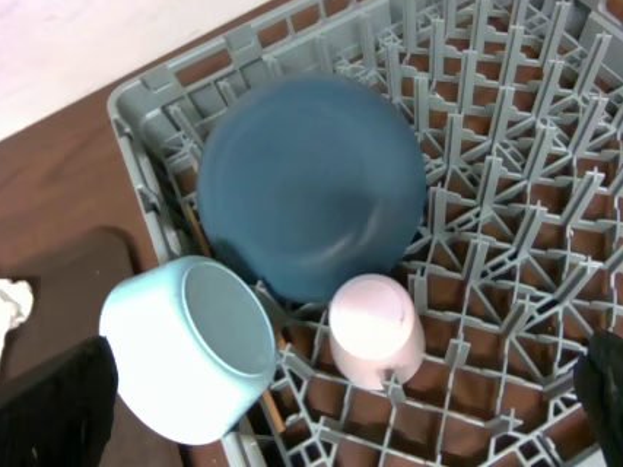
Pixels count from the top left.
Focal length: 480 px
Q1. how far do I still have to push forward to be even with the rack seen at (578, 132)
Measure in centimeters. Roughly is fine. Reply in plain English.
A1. Counting only the direction the gripper points, the rack seen at (578, 132) is ahead of the jaw tips by 36 cm.

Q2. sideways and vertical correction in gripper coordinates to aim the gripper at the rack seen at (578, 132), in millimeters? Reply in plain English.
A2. To center the rack seen at (578, 132) on the tool axis, the gripper moves 222 mm right and 53 mm down.

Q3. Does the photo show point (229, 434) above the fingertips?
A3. No.

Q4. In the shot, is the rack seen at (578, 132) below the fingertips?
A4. No.

